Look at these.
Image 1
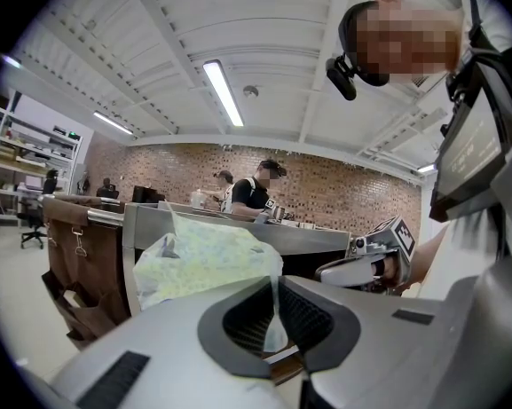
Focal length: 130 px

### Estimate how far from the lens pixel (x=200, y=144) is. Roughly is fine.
9 feet.

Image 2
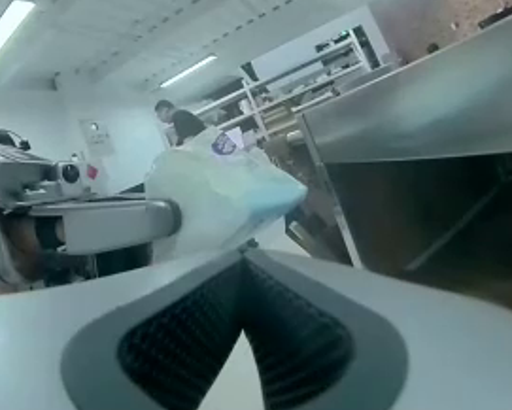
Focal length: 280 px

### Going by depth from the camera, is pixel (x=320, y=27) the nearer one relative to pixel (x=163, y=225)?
No.

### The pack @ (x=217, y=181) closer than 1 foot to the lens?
Yes.

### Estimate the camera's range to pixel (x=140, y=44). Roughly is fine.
10 feet.

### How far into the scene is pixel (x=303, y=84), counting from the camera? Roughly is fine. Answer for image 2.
12 feet.

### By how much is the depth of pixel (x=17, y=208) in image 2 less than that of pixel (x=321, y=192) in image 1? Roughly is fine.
7 feet.

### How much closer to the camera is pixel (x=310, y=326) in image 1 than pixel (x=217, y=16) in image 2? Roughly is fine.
10 feet.

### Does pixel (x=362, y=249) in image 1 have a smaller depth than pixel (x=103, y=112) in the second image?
Yes.

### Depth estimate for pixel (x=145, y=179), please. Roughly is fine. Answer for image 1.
9 feet.

